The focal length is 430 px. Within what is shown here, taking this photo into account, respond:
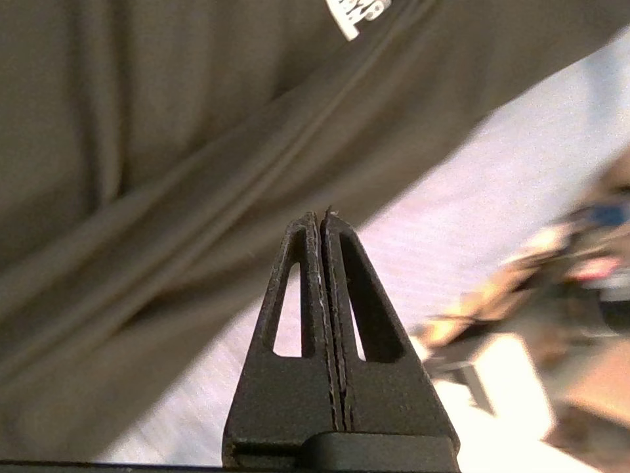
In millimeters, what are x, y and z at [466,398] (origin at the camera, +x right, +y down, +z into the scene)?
(149, 161, 434)

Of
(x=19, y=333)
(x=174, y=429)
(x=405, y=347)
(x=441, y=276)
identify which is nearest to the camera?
(x=405, y=347)

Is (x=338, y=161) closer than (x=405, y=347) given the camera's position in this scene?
No

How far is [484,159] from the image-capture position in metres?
0.312

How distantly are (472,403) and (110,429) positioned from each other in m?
0.369

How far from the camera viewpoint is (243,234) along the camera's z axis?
0.199 meters

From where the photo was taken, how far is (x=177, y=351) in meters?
0.191

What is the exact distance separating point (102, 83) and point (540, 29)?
0.305 meters

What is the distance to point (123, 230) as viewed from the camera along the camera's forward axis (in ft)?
0.554

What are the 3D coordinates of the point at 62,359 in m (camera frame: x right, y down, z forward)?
(-0.097, 0.047, 0.155)

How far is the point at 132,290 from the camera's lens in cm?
16.9

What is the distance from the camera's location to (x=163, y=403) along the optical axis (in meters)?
0.197

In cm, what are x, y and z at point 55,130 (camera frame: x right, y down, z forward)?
(-9.9, -4.0, 15.5)

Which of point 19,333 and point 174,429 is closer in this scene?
point 19,333

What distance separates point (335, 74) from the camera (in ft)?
0.726

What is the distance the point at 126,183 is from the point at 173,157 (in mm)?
23

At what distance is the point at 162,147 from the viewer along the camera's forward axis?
0.179m

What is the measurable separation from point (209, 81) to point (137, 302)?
0.102 m

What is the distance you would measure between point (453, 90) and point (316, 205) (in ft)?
0.421

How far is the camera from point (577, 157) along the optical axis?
1.297ft

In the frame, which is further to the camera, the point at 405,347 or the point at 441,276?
the point at 441,276

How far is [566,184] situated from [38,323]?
41.4 centimetres

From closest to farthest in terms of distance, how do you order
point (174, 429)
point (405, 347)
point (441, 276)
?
point (405, 347)
point (174, 429)
point (441, 276)
